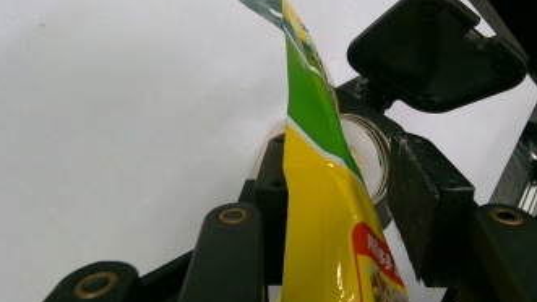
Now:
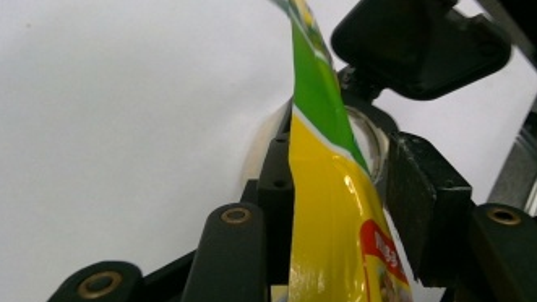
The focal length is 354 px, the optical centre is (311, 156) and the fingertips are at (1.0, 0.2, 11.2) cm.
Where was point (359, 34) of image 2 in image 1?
[375, 48]
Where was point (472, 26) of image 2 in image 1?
[491, 46]
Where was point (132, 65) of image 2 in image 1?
[143, 67]
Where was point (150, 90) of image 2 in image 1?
[161, 92]
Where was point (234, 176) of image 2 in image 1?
[240, 178]
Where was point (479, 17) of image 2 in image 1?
[497, 37]
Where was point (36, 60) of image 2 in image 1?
[49, 60]
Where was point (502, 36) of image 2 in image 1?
[518, 56]
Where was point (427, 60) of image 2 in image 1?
[437, 74]
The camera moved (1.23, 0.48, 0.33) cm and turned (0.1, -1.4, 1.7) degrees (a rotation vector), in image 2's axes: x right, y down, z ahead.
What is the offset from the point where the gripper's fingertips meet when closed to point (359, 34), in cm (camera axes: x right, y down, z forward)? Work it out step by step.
Same point in image 1: (375, 48)
Lens distortion: small
Without the rotation = (375, 48) rotated by (-0.1, 1.4, -1.7) degrees = (381, 46)
Disparity in x = 381 − 359 = 22 px
Pixels from centre = 381 − 311 = 70 px
Depth = (focal length × move right − pixels from centre × move ahead) / disparity = (354 × 1.23 − 70 × 0.33) / 22 = (435.42 − 23.1) / 22 = 412.32 / 22 = 18.7 cm
Right of the camera = (x − centre x) × depth / focal length = (359 − 311) × 18.7 / 354 = 2.5 cm
Down from the camera = (y − centre y) × depth / focal length = (34 − 156) × 18.7 / 354 = -6.4 cm
From the fingertips = (right, down, depth) − fingertips = (2.5, -6.4, 18.7) − (1.0, 0.2, 11.2) = (1.5, -6.6, 7.5) cm
Would closing now pinch that exact spot? no
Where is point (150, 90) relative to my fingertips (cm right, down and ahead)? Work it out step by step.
Same point in image 1: (161, 92)
Lens distortion: small
Without the rotation = (161, 92) rotated by (-0.1, 1.4, -1.7) degrees = (169, 98)
Disparity in x = 169 − 150 = 19 px
Pixels from centre = 169 − 311 = -142 px
Depth = (focal length × move right − pixels from centre × move ahead) / disparity = (354 × 1.23 − (-142) × 0.33) / 19 = (435.42 − (-46.86)) / 19 = 482.28 / 19 = 25.4 cm
Right of the camera ≈ -11.7 cm
Down from the camera ≈ -4.8 cm
From the fingertips = (right, down, depth) − fingertips = (-11.7, -4.8, 25.4) − (1.0, 0.2, 11.2) = (-12.7, -5.0, 14.2) cm
Would closing now pinch that exact spot? no
